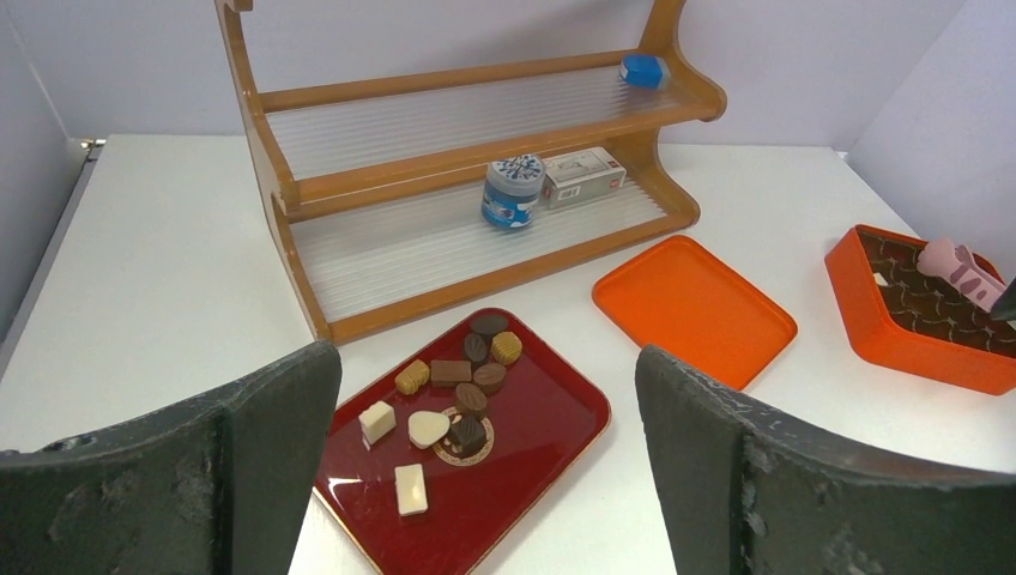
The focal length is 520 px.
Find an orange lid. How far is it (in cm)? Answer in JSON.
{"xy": [675, 298], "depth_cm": 60.0}
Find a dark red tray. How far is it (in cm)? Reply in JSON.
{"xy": [548, 412], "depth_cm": 47.8}
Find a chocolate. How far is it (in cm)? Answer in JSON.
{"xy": [488, 376], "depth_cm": 47.6}
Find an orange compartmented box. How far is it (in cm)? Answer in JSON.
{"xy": [921, 332], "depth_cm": 57.0}
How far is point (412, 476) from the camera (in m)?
0.404
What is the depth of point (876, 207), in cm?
80.2
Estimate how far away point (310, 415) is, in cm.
12.7
